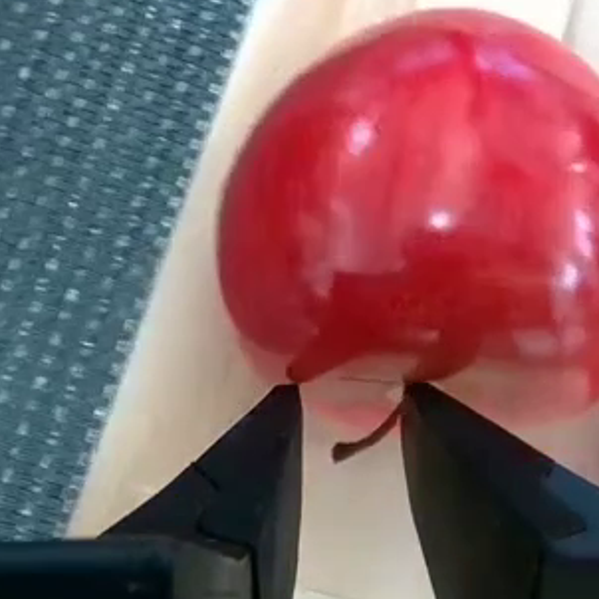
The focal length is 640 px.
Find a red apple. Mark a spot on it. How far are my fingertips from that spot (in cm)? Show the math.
Where the fingertips would meet: at (351, 414), depth ≈ 11.0 cm
Red apple: at (441, 217), depth ≈ 9.2 cm
Forward = object depth - fingertip depth = 9.2 - 11.0 = -1.8 cm
Right of the fingertips ≈ 1.1 cm
Down from the fingertips ≈ -3.1 cm
Straight-line distance = sqrt(forward^2 + right^2 + down^2) = sqrt((-1.8)^2 + 1.1^2 + (-3.1)^2) = 3.7 cm
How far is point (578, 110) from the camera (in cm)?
10.0
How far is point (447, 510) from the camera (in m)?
0.084
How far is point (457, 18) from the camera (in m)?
0.104
